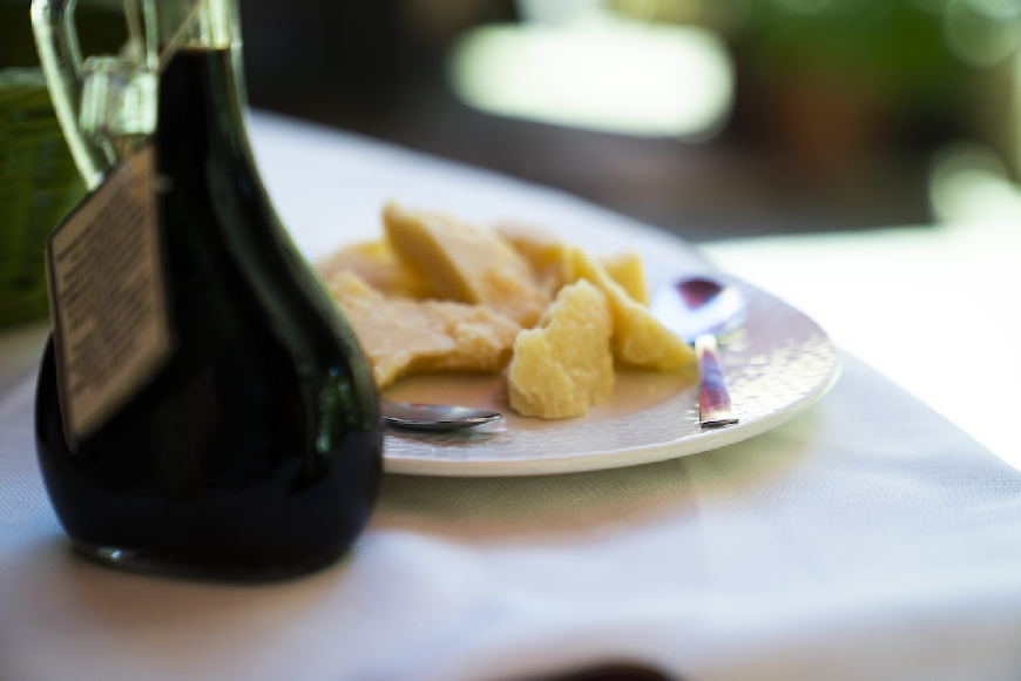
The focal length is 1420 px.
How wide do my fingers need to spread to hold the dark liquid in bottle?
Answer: ~8.1 centimetres
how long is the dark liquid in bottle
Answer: ~12.9 centimetres
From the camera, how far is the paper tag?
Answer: ~35.3 centimetres
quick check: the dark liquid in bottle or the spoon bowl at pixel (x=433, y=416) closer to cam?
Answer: the dark liquid in bottle
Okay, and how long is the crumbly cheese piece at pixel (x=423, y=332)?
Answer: ~6.2 centimetres
